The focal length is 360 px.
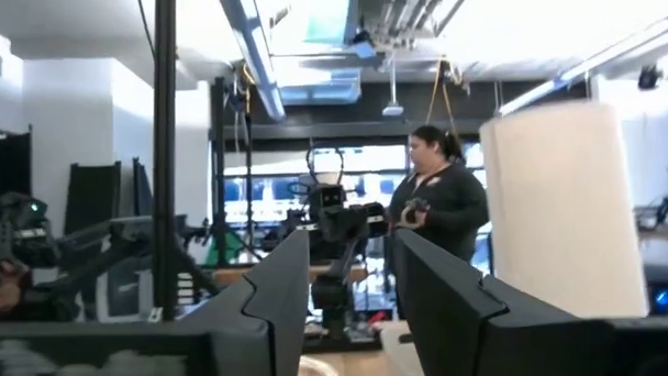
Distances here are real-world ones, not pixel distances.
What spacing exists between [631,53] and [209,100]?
4.726 meters

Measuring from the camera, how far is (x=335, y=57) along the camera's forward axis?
13.458ft

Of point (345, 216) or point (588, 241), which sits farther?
point (345, 216)

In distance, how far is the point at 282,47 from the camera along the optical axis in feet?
12.894

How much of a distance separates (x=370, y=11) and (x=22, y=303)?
3.561 meters

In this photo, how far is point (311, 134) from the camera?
472.9 centimetres

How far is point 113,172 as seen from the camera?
3367mm

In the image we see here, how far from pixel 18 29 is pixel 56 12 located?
0.541 metres

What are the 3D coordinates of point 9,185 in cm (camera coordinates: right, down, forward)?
(-296.9, -2.5, 315.6)

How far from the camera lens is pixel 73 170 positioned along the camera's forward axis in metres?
3.338

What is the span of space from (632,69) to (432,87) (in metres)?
2.209

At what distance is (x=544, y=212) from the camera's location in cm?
40.5

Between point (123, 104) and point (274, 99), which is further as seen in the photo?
point (274, 99)

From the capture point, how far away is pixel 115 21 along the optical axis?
3.360 meters

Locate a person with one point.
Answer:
(443, 207)

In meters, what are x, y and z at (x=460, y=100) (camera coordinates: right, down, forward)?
(1.719, -1.185, 4.874)

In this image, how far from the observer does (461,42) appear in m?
3.977

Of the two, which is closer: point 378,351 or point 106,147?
point 378,351
